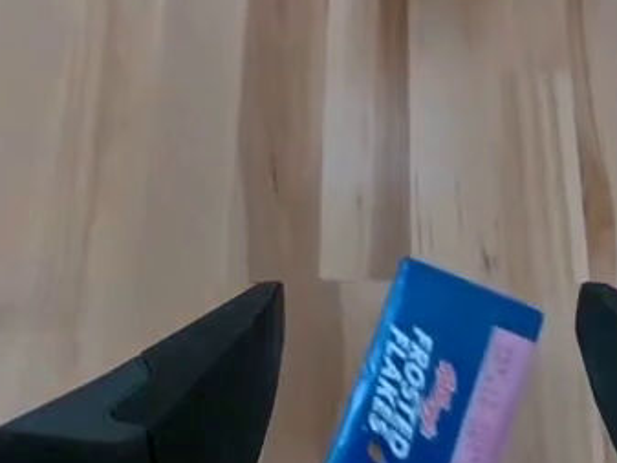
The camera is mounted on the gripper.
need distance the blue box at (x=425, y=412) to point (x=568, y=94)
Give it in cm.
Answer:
22.0cm
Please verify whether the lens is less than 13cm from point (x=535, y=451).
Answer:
No
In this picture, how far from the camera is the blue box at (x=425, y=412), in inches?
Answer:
6.0in
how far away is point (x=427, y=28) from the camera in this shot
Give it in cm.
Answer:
31.4cm
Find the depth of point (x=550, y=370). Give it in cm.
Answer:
26.8cm
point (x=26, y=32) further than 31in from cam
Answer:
No
